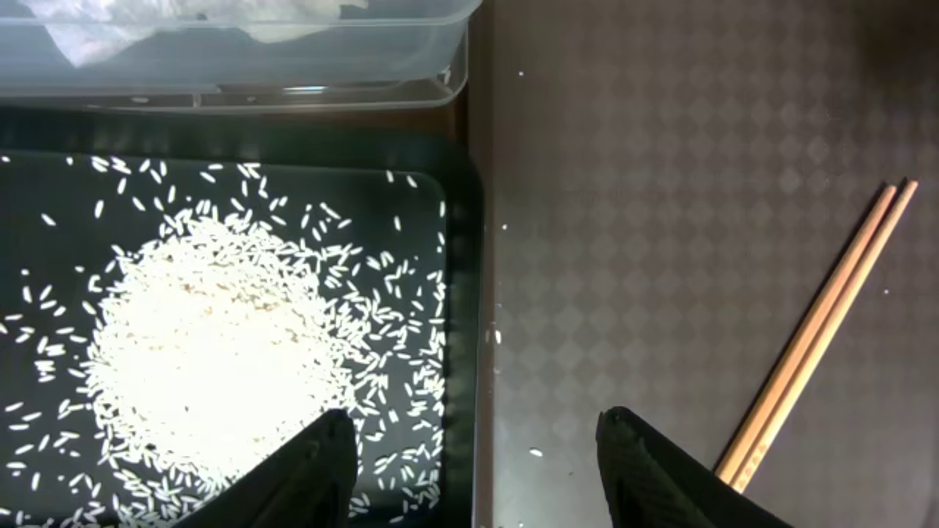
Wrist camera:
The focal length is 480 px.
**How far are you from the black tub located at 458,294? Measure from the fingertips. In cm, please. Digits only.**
13.2

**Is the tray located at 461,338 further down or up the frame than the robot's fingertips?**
up

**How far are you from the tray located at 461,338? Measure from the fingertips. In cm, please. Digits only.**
13.0

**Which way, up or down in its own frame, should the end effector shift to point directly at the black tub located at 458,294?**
down

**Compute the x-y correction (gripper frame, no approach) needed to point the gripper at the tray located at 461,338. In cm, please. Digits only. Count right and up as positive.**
-0.5, -5.8

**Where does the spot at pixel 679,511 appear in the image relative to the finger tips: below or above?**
below

